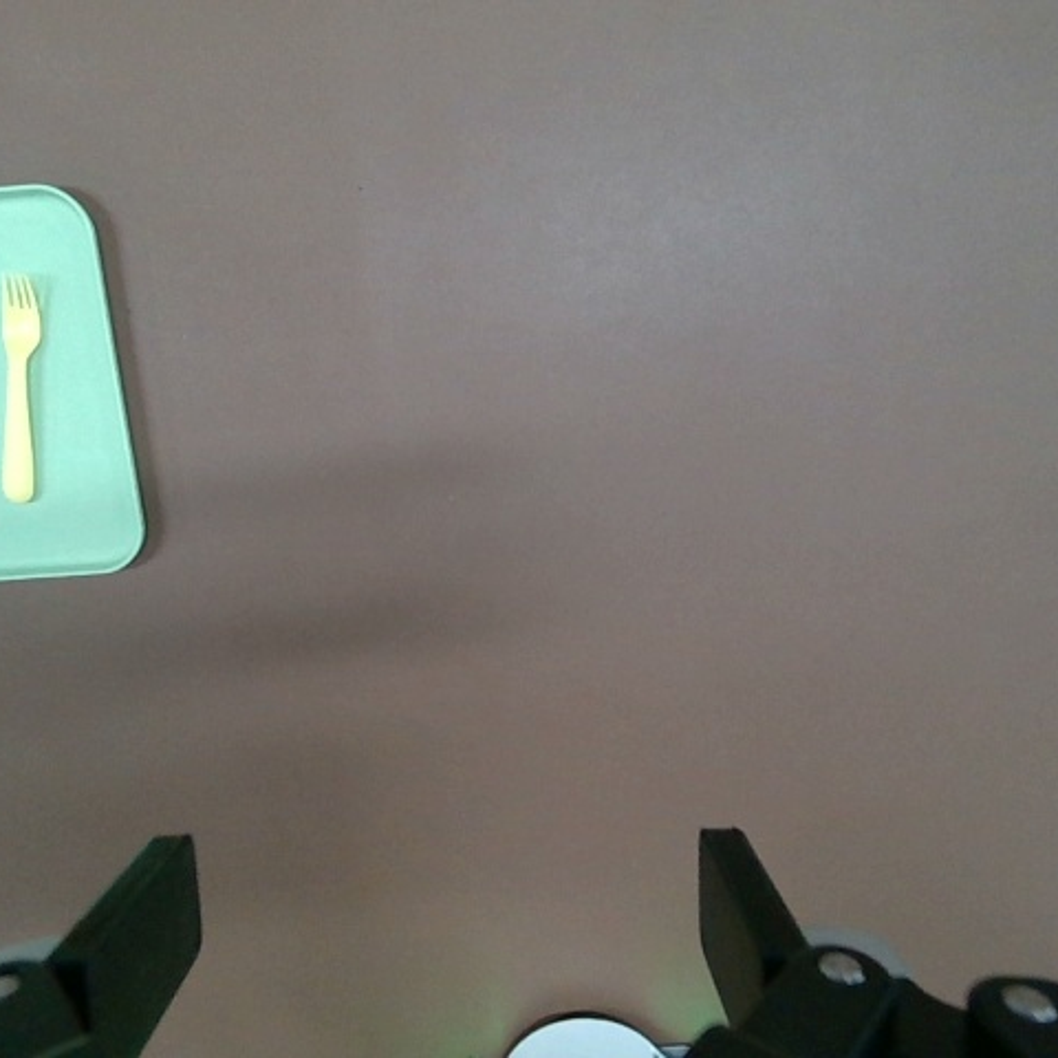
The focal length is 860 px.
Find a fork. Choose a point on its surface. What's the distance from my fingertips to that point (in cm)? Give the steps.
Where the fingertips would meet: pixel (449, 843), depth ~ 16.4 cm
Fork: pixel (18, 296), depth ~ 57.6 cm
Forward = object depth - fingertip depth = 57.6 - 16.4 = 41.2 cm
Right of the fingertips ~ -32.1 cm
Down from the fingertips ~ -22.1 cm
Straight-line distance = sqrt(forward**2 + right**2 + down**2) = sqrt(41.2**2 + (-32.1)**2 + (-22.1)**2) = 56.7 cm
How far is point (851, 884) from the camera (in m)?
0.670
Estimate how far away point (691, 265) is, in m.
0.564
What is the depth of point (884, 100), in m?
0.538
